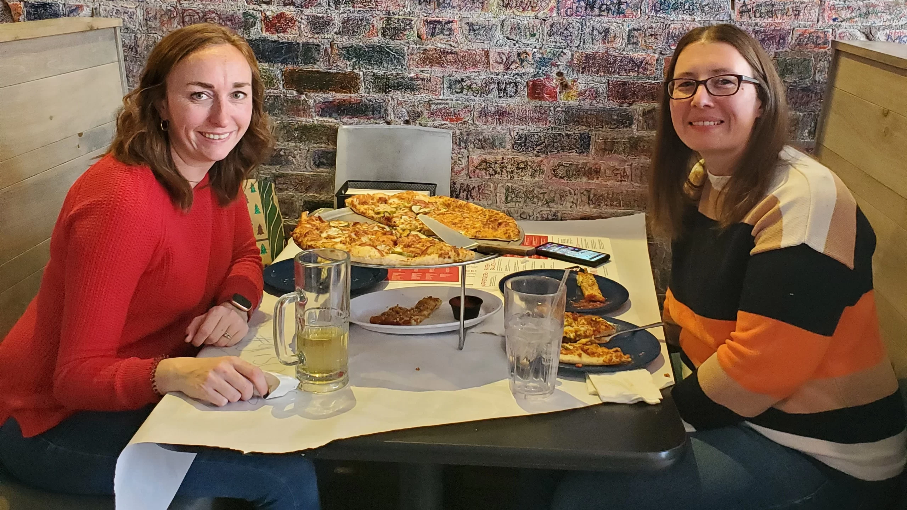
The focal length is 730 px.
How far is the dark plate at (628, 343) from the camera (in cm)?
133.6
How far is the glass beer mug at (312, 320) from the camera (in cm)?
118.8
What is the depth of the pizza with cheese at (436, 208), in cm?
165.3
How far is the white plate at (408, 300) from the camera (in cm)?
152.8
